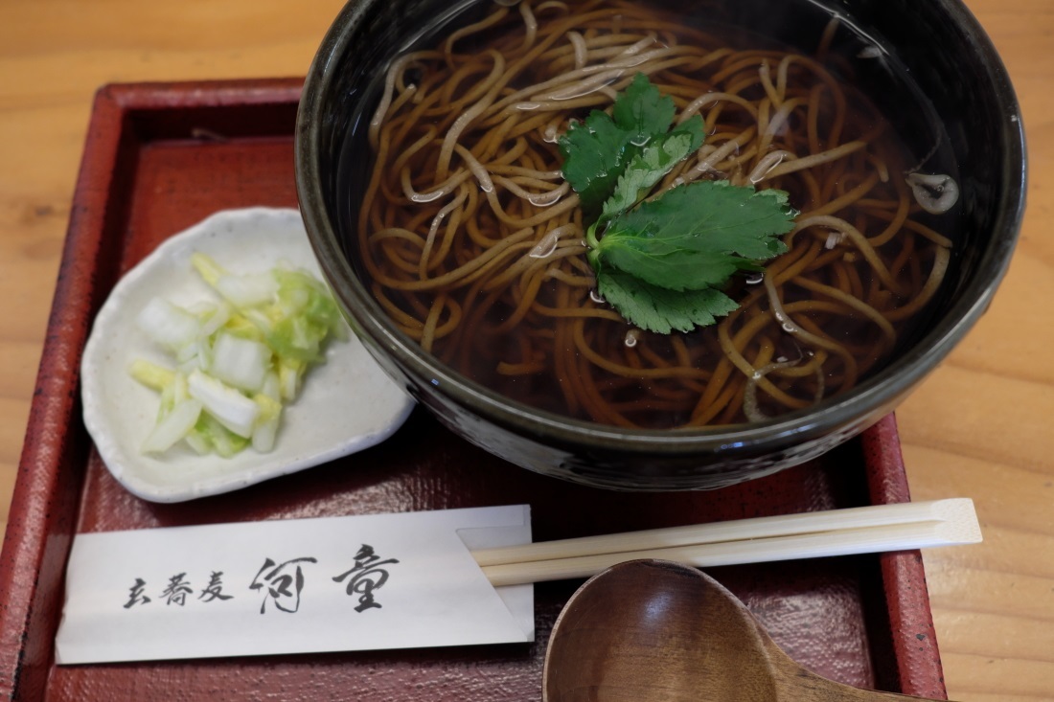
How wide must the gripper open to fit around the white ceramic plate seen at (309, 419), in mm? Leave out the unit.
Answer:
84
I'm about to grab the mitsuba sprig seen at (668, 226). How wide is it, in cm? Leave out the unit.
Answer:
4.4
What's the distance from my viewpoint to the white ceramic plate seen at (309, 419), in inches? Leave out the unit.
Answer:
12.6
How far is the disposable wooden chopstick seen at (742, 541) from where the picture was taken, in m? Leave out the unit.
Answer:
0.285
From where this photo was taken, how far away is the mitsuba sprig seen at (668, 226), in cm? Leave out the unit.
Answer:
27.5
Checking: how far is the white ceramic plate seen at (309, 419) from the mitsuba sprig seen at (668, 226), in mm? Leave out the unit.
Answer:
107
